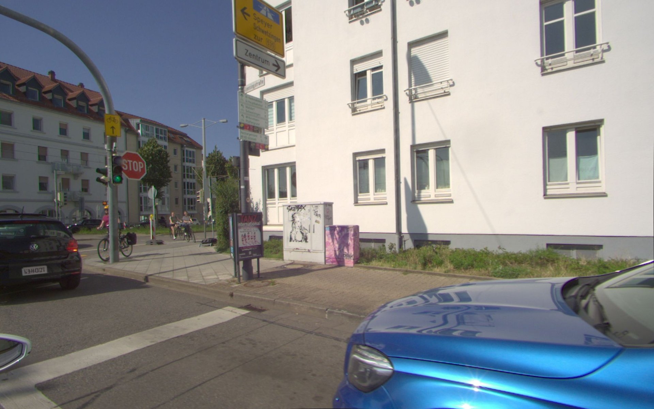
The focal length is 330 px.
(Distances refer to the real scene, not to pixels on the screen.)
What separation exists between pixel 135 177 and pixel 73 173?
41.7m

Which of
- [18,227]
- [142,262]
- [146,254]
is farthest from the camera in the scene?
[146,254]

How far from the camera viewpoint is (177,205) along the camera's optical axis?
191 feet

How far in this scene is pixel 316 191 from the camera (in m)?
11.4

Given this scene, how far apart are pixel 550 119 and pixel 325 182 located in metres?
6.38

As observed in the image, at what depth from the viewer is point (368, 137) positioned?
33.7 ft

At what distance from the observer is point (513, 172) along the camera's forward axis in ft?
26.6

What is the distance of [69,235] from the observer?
21.0ft

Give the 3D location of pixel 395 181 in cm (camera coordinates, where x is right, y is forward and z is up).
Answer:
(199, 980, 83)

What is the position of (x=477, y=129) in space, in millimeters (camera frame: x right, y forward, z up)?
(3813, 8514, 1981)

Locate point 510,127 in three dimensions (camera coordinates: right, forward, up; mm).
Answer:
(4432, 8083, 1930)

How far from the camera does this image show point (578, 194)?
7.49 m

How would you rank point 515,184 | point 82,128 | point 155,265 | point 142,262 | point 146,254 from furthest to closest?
point 82,128, point 146,254, point 142,262, point 155,265, point 515,184

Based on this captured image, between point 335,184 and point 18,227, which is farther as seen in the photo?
point 335,184

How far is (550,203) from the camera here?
25.2 feet

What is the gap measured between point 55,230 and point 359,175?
7688 mm

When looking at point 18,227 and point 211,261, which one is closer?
point 18,227

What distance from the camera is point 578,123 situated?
7377 mm

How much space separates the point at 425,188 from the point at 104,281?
8344mm

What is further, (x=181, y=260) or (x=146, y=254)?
(x=146, y=254)

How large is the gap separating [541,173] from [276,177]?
8.58 meters

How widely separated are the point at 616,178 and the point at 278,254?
8214mm

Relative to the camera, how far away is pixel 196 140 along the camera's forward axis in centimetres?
6351
